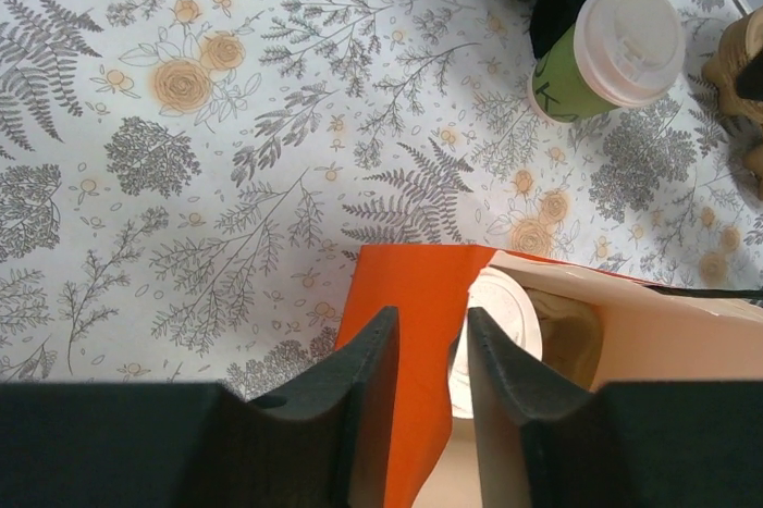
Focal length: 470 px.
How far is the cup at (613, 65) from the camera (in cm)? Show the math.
Actual size ~ 8.2 cm
Endpoints: (569, 30), (657, 99)
Apparent size = sqrt((657 - 569)**2 + (99 - 30)**2) = 112 px
Distance from the camera = focal length * actual size / apparent size = 470 * 8.2 / 112 = 34.4 cm
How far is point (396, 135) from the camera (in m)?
0.399
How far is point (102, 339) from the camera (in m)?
0.332
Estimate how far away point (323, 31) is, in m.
0.382
